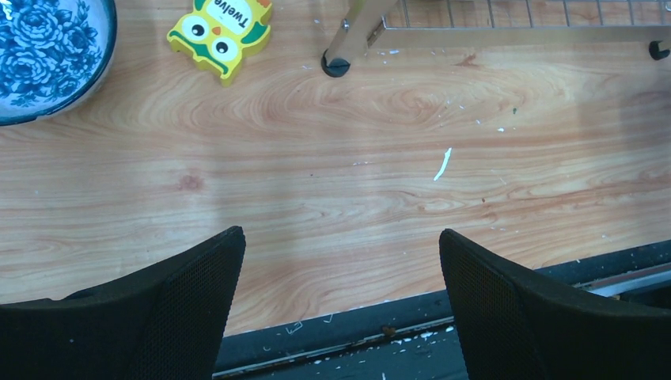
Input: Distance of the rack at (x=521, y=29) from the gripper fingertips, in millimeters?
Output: 215 mm
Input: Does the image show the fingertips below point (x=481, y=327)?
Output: no
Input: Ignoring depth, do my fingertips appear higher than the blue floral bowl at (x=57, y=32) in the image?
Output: no
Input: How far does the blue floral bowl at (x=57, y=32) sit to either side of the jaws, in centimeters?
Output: 18.4 cm to the left
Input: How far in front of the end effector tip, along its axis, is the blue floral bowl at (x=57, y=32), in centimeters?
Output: 13.4 cm
